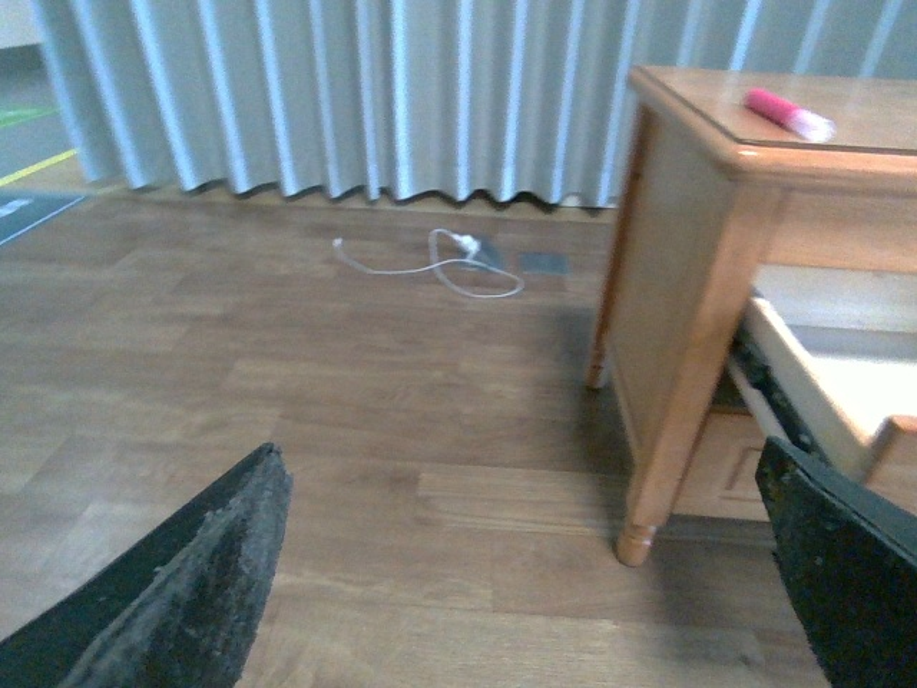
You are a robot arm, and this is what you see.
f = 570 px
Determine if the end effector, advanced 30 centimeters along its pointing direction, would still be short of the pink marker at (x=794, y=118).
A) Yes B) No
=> A
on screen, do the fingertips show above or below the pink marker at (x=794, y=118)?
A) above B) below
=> B
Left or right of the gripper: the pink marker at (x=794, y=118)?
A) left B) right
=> B
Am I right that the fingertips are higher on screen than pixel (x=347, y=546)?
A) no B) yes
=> B
